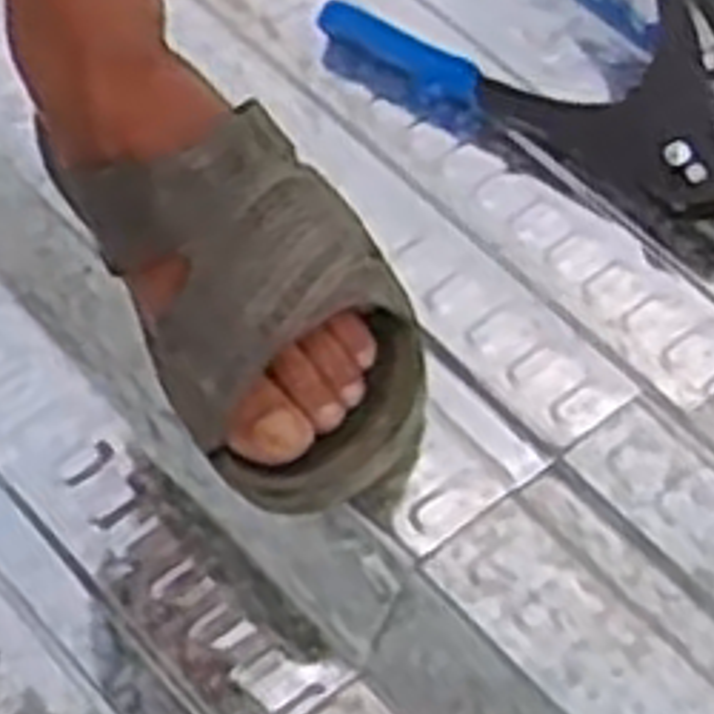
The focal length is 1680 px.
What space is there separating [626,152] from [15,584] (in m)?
0.362

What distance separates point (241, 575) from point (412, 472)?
8.9 cm

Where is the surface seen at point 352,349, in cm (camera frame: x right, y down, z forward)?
(-0.2, -0.3, 68.4)

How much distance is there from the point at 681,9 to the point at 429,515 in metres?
0.331

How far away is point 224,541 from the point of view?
71.7 centimetres

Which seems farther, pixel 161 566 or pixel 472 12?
pixel 472 12

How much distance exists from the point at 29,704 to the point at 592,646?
0.228 metres

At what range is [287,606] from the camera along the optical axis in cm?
69.7

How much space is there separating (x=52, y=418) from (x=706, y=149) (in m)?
0.328

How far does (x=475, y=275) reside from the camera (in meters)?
0.736

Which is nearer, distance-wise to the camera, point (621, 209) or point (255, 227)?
point (255, 227)

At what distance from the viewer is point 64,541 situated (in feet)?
2.388

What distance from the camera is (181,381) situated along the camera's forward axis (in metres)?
0.682

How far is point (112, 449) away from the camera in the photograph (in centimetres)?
75.1

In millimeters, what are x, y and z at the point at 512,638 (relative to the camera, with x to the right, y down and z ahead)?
(59, 107, 632)

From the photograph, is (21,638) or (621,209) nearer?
(21,638)

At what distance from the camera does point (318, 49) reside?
2.959 ft

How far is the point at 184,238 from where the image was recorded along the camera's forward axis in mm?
673

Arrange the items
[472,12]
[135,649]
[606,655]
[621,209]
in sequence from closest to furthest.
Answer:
[606,655] < [135,649] < [621,209] < [472,12]

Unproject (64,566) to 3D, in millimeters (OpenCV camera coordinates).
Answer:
(-122, 88, 716)

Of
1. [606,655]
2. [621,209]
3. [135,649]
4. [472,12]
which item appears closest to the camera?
[606,655]

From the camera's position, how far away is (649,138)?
833 millimetres
